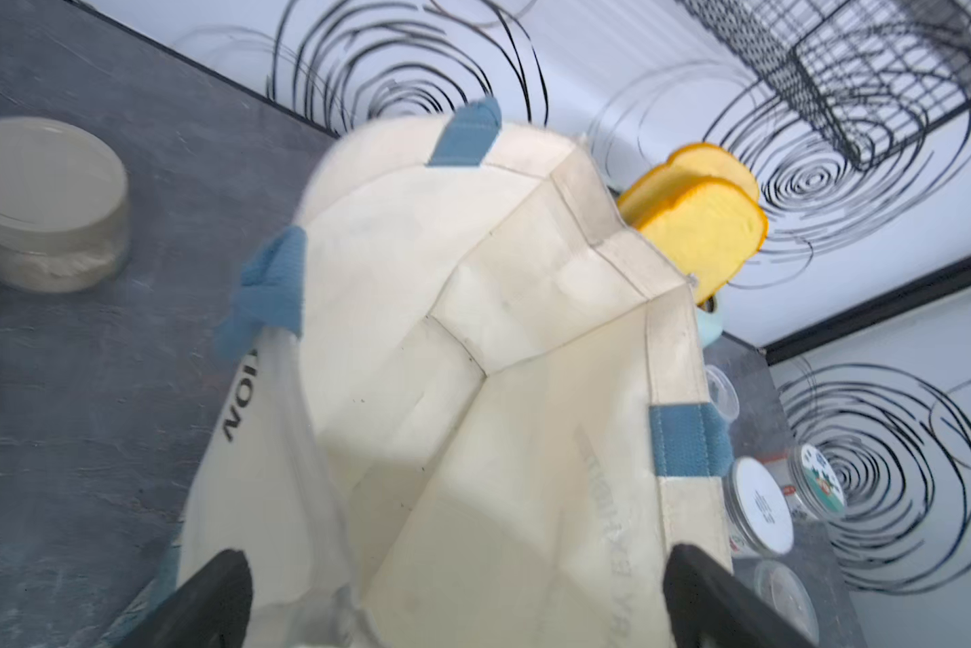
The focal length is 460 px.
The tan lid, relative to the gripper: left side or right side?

left

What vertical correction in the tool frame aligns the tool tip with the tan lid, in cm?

2.6 up

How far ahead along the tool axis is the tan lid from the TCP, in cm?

19.7

